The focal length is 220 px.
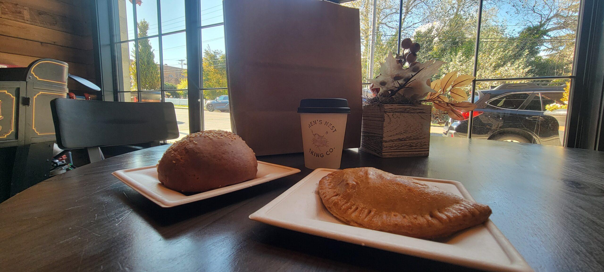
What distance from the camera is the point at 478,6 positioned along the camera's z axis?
1.63 m

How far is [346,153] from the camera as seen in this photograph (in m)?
0.76

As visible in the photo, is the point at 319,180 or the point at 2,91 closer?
the point at 319,180

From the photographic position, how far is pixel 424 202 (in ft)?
0.84

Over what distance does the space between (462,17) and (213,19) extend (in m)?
2.27

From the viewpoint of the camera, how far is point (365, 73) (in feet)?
6.44

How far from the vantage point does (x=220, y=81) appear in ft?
7.76

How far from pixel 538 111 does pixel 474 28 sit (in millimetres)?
732

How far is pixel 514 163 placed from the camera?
0.61 meters

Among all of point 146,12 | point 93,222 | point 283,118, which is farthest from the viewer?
point 146,12

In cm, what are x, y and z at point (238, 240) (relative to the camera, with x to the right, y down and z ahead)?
(-7, 11, 23)

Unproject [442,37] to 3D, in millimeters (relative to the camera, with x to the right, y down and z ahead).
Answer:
(1152, -807, 1823)

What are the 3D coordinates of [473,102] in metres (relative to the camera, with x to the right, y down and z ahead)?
(1.28, -0.25, 1.66)

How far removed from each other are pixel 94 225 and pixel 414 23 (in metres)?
2.21

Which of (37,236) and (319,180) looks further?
(319,180)

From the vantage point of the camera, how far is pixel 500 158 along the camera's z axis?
677 millimetres

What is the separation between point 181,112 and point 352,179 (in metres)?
2.71

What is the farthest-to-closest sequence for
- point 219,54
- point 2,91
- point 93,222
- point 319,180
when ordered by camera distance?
point 219,54
point 2,91
point 319,180
point 93,222

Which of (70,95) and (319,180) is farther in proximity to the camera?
(70,95)

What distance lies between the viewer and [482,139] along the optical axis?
5.48 ft

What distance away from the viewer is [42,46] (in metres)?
2.75

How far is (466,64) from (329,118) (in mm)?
1776

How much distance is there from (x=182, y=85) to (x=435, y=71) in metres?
2.68
